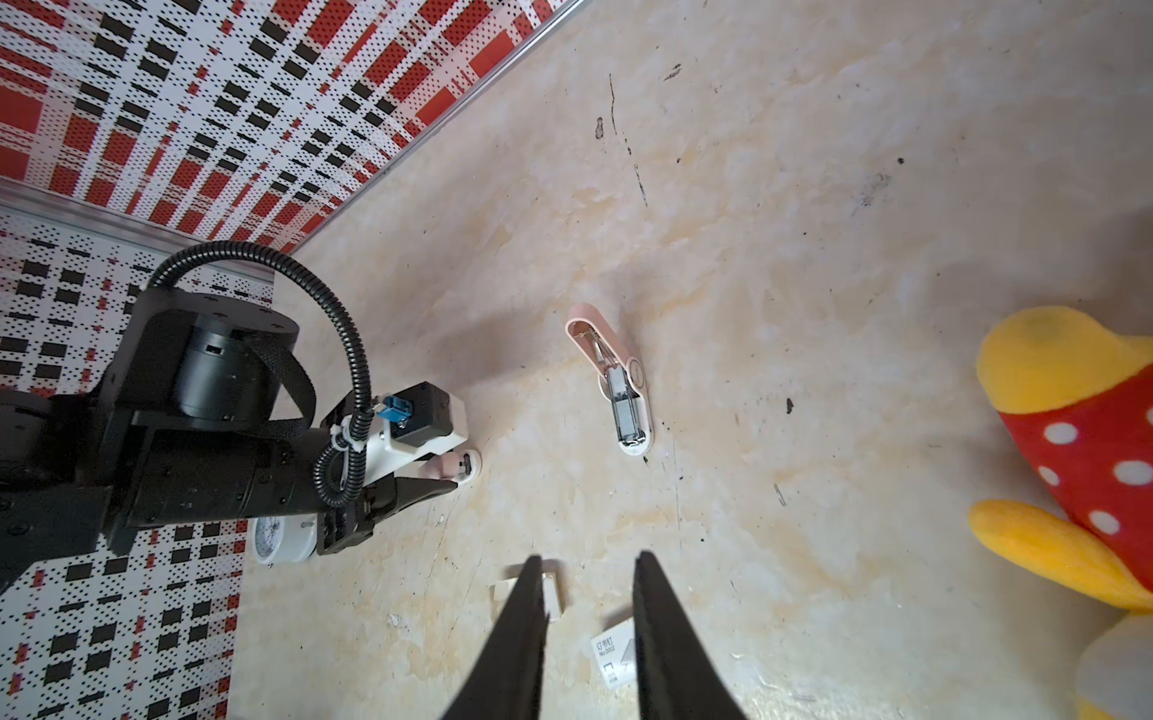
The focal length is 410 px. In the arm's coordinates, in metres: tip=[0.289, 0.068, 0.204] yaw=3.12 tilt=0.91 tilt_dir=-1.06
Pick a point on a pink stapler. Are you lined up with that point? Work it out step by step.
Pink stapler: at (610, 356)
Where the gripper would land, going straight down: (753, 514)
Error right in the picture ≈ -0.083 m
Error up in the picture ≈ 0.104 m
Picture right, in the arm's axes = (cos(yaw), sin(yaw)) = (cos(3.12), sin(3.12)) = (-1.000, 0.022)
Picture up, in the arm's axes = (-sin(yaw), cos(yaw)) = (-0.022, -1.000)
Move = error right * picture right + error up * picture up = -0.083 * (-1.000, 0.022) + 0.104 * (-0.022, -1.000) = (0.081, -0.106) m
Target = tip + move = (0.289, 0.068) + (0.081, -0.106) = (0.370, -0.038) m
Length of the move = sqrt(0.081^2 + (-0.106)^2) = 0.133 m
Lined up (within 0.02 m)? 0.133 >= 0.02, so no
